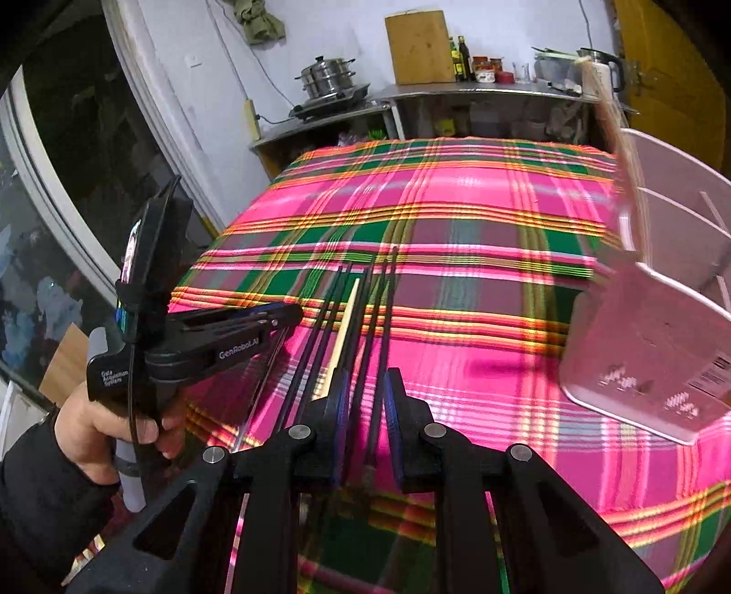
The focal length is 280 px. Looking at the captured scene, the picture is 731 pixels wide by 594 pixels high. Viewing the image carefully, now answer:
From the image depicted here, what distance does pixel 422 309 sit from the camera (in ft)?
0.701

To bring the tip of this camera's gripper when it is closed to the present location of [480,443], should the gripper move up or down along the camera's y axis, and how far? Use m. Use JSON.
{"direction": "down", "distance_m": 0.042}

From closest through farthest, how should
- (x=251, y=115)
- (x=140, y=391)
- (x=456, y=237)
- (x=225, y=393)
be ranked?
1. (x=140, y=391)
2. (x=225, y=393)
3. (x=456, y=237)
4. (x=251, y=115)

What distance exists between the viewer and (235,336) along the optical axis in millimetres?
146

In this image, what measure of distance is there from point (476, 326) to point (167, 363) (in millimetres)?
194

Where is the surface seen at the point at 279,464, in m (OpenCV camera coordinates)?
(-0.021, 0.040, 0.062)

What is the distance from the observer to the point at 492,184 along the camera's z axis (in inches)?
11.68

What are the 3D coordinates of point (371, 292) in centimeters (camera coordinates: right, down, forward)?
(0.7, -1.2, 24.1)

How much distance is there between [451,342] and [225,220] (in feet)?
4.375

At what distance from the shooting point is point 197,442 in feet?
0.615

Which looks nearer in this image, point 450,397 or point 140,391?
point 140,391

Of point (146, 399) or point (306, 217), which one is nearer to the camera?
point (146, 399)

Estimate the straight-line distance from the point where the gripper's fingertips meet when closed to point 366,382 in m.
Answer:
0.061

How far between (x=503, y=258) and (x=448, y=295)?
6.4 centimetres

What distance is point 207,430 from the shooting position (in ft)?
0.635

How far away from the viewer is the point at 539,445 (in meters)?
0.124

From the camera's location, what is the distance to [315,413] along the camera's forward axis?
87 millimetres

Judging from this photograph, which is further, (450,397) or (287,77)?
(287,77)

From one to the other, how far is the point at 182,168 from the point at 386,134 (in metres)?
0.950

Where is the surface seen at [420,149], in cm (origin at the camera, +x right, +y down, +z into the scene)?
(10.1, -27.5, 43.3)

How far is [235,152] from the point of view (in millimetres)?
1112

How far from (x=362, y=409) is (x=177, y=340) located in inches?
4.76

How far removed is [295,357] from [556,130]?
154.7 cm

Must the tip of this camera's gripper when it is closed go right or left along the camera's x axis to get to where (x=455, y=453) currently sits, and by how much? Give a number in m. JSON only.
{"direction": "right", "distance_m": 0.025}

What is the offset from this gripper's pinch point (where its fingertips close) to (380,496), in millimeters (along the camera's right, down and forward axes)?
(9, 72, 6)

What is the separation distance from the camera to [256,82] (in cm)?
106.5

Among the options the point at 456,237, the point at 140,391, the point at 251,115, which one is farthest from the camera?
the point at 251,115
